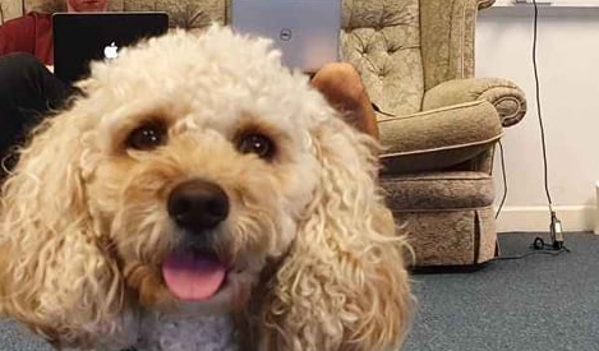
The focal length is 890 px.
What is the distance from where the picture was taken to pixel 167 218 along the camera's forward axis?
0.79 meters

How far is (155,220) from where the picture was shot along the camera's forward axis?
0.80m

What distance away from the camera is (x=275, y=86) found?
0.90m

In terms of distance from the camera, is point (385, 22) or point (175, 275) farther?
point (385, 22)

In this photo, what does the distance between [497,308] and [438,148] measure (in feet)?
2.05

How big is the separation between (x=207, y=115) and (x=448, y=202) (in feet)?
6.95

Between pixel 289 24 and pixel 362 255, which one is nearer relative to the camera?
pixel 362 255

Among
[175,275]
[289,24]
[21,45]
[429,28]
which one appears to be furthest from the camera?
[429,28]

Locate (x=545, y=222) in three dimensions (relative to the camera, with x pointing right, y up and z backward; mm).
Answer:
(1046, -202, -3866)

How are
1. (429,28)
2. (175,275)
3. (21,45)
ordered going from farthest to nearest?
(429,28) > (21,45) > (175,275)

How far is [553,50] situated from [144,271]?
3324 millimetres

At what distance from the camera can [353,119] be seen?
2026 millimetres

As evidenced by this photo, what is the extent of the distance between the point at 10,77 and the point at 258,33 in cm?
63

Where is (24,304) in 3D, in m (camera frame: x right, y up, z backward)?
(-0.27, -0.13, -0.86)

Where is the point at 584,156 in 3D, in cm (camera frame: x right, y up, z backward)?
(123, 8, -394)

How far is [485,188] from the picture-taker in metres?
2.94

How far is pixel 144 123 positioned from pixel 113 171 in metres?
0.06

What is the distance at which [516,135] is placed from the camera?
387cm

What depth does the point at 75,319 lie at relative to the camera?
838 millimetres

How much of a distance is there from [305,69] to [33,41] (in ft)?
3.31

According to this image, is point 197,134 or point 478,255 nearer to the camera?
point 197,134

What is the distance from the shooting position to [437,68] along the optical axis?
3.45 m

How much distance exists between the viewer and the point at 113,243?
0.86 m
